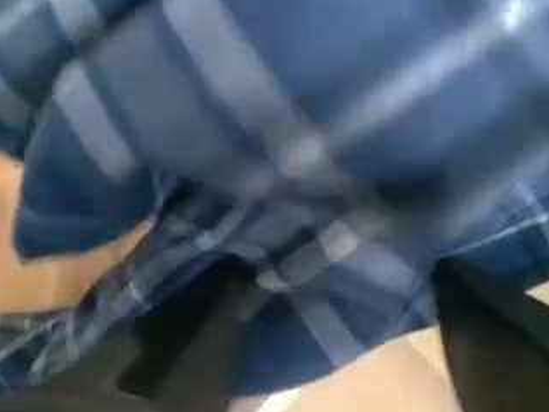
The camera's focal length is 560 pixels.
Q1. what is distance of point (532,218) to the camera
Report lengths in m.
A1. 0.096m.

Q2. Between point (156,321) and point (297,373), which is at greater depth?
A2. Point (297,373).

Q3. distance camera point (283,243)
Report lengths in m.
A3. 0.094m.

